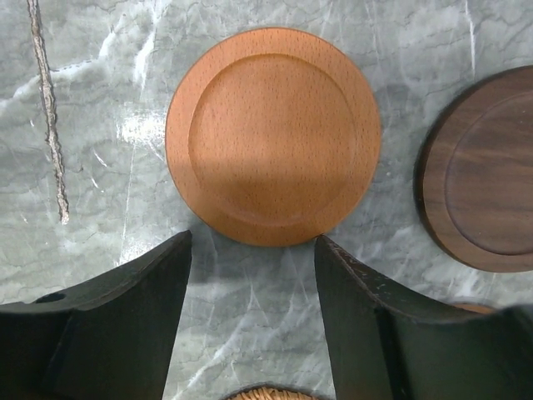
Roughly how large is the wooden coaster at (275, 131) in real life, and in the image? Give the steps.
Physical size ~ 8.9 cm
Edge pixels: (273, 28), (273, 245)
Size in pixels = 245 - 28 = 217 px
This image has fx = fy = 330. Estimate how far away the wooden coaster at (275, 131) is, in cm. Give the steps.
Distance = focal length * physical size / size in pixels = 330 * 8.9 / 217 = 13.5 cm
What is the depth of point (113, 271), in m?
0.10
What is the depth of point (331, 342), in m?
0.11
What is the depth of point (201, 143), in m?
0.14
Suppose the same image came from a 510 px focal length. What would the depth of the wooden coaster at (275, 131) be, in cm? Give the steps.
Distance = focal length * physical size / size in pixels = 510 * 8.9 / 217 = 20.9 cm
